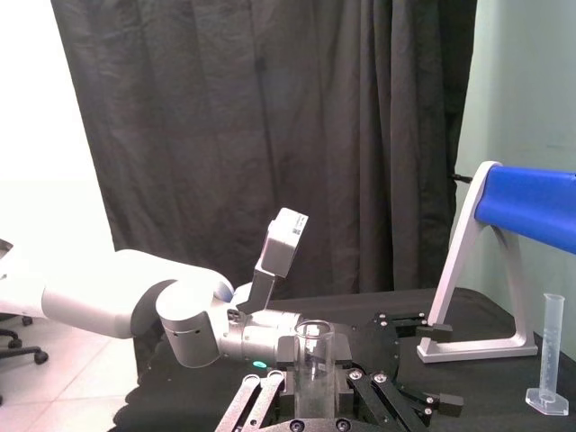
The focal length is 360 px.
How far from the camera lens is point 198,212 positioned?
1.249 metres

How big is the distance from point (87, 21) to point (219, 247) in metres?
0.881

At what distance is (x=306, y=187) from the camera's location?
3.840 ft

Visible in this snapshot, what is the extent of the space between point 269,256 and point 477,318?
0.486 metres

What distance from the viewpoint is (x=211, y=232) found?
1257mm

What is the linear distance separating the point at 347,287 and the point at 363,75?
0.645 meters

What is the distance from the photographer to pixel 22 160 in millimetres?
1506

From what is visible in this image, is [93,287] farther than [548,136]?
No

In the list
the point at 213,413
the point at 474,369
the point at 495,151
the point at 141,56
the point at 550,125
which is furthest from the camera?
the point at 141,56

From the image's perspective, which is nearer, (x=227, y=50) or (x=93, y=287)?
(x=93, y=287)

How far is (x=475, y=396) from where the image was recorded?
42.6 cm

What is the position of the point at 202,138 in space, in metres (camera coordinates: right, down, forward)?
(-0.298, -0.281, 1.189)

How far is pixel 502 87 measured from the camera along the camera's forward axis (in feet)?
3.307

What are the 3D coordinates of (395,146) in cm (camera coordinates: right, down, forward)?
(24.3, -17.6, 82.6)

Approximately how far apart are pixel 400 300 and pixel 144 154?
0.997 m

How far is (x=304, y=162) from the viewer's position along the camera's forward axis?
115.4cm

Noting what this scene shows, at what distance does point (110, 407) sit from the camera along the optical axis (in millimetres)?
1415
